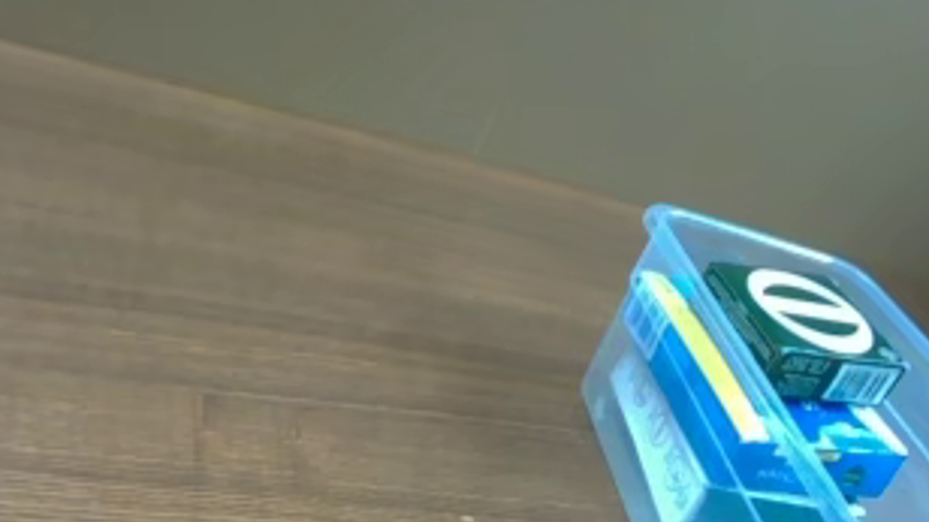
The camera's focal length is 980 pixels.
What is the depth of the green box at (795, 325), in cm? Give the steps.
Physical span ≈ 7.4 cm
Endpoints: (743, 266), (865, 403)
Span in pixels = sqrt((865 - 743)^2 + (403 - 266)^2) = 183 px
Distance = focal length * physical span / span in pixels = 980 * 7.4 / 183 = 39.6 cm
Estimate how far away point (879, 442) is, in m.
0.390
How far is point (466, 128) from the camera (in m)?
0.653
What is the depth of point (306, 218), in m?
0.518
